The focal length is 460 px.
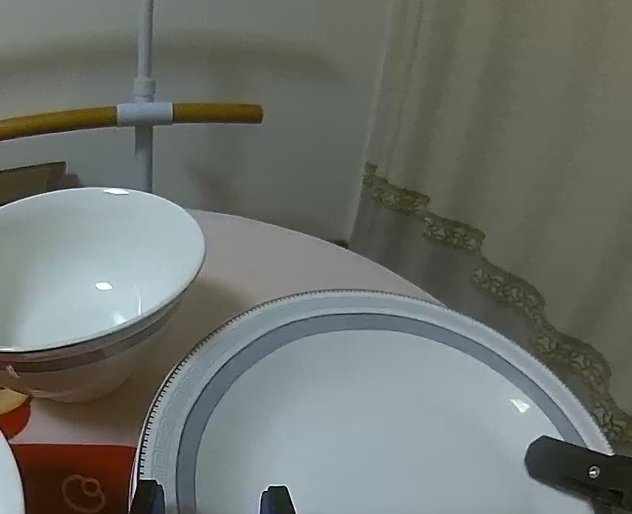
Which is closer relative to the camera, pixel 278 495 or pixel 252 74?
pixel 278 495

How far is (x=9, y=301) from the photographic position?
19.3cm

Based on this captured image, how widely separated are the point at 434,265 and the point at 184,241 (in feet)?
3.653

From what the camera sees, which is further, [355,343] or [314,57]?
[314,57]

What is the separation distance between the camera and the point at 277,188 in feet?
5.373

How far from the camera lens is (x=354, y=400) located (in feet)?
0.643

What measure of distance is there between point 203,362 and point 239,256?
0.524ft

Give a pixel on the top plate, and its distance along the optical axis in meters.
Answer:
(387, 456), 0.179 meters

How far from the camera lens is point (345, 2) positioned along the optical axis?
4.473 feet

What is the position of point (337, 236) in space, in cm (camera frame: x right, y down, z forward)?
(8.6, -8.3, 182.6)

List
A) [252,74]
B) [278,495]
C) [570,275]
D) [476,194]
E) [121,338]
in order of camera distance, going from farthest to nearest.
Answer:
[252,74]
[476,194]
[570,275]
[121,338]
[278,495]

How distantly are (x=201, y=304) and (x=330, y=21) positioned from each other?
1374 mm

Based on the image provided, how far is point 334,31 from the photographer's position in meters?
1.402

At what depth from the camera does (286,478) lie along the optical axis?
6.30 inches

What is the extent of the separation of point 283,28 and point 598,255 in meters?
1.078

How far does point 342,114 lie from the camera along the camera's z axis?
1.565 meters

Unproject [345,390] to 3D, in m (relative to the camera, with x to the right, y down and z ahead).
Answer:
(0.014, 0.058, 0.198)

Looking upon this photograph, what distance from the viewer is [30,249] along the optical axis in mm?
207
